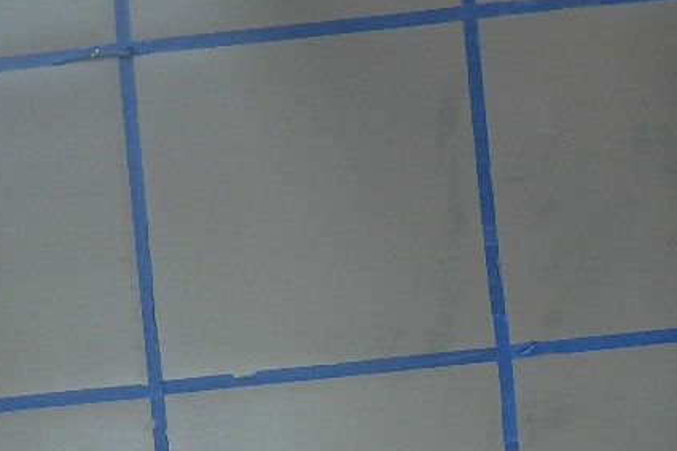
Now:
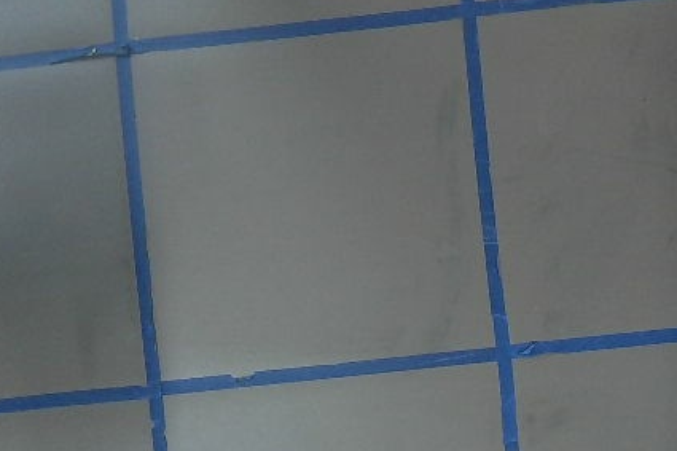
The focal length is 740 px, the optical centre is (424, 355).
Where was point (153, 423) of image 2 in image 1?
[155, 422]
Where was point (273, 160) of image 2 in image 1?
[274, 160]
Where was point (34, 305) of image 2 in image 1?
[36, 304]
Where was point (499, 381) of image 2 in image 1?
[499, 381]
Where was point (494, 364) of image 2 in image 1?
[494, 364]
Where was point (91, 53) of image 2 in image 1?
[94, 54]
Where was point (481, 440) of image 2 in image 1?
[482, 440]
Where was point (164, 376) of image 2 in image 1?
[166, 376]
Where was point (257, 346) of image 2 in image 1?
[258, 346]
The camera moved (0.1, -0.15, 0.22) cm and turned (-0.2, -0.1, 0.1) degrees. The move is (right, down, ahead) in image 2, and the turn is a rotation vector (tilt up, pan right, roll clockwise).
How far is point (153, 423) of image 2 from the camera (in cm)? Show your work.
Match in image 1: (155, 422)
Lens distortion: small
Without the rotation = (155, 422) rotated by (0.2, 0.1, -0.1) degrees = (157, 420)
Parallax in x = 157 - 153 = 4 px, too small to triangulate
Depth ≈ 50.9 cm
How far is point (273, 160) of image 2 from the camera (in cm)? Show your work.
Match in image 1: (274, 160)
Lens distortion: small
Without the rotation = (274, 160) rotated by (0.2, 0.1, -0.1) degrees = (275, 158)
Parallax in x = 275 - 273 = 2 px, too small to triangulate
Depth ≈ 50.6 cm
